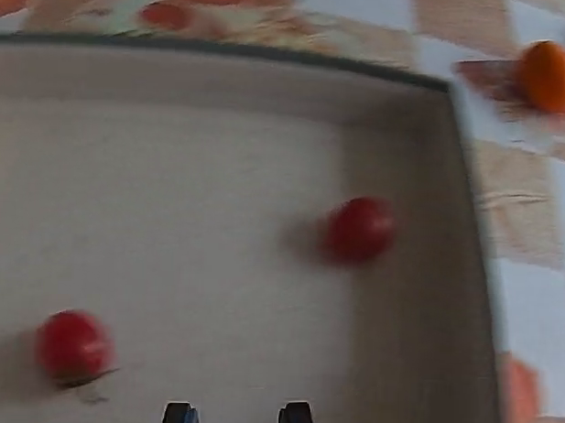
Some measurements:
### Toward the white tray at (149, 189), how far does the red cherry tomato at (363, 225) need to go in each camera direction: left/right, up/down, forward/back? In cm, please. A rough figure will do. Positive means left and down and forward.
8, -2, 2

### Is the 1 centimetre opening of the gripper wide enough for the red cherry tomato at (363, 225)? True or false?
False

